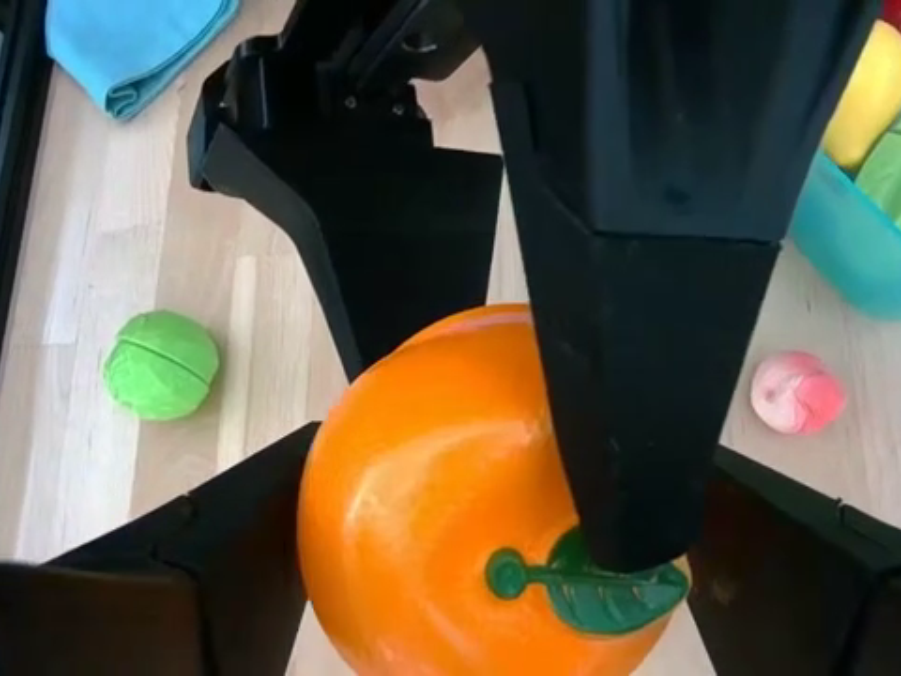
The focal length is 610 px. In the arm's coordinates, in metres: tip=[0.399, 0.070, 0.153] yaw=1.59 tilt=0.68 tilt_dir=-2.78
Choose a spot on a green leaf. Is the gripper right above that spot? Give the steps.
Green leaf: pixel (584, 596)
Spot straight below the gripper: (495, 450)
Offset right in the picture ≈ 0.016 m
Offset up in the picture ≈ -0.021 m
Picture right, in the arm's axes = (cos(yaw), sin(yaw)) = (cos(1.59), sin(1.59)) = (-0.019, 1.000)
Picture up, in the arm's axes = (-sin(yaw), cos(yaw)) = (-1.000, -0.019)
Move = offset right * picture right + offset up * picture up = 0.016 * (-0.019, 1.000) + (-0.021) * (-1.000, -0.019) = (0.021, 0.016) m
Target = tip + move = (0.399, 0.070) + (0.021, 0.016) = (0.420, 0.086) m
Distance to move = sqrt(0.021^2 + 0.016^2) = 0.026 m
Lined up (within 0.02 m)? 0.026 >= 0.02, so no
